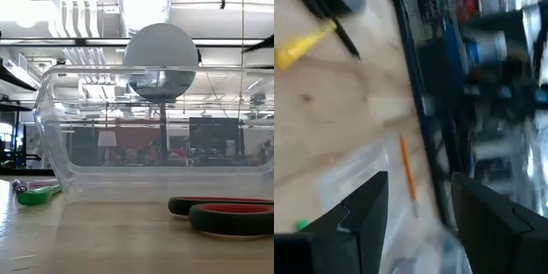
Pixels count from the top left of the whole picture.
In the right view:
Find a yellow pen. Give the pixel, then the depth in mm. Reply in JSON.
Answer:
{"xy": [305, 44], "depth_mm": 248}

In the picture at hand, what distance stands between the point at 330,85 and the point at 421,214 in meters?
0.39

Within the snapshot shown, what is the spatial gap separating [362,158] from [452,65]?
387 mm

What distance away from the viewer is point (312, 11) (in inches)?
11.51

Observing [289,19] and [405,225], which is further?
[405,225]

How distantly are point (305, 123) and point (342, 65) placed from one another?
13.1cm

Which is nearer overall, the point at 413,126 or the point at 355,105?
the point at 355,105

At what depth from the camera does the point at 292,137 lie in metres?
0.22

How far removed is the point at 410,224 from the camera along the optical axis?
0.49 meters

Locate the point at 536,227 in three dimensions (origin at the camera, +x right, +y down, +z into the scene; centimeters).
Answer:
(3.1, 2.2, 6.2)

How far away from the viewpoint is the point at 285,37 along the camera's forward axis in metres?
0.24

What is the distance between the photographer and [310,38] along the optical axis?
0.860 feet

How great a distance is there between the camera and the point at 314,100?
264 millimetres

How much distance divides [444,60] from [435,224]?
1.442 ft

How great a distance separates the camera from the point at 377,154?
400mm

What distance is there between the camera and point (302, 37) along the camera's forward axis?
26.1 centimetres

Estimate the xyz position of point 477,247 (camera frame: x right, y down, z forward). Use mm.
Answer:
(21, 36, 80)

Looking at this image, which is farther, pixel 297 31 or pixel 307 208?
pixel 297 31
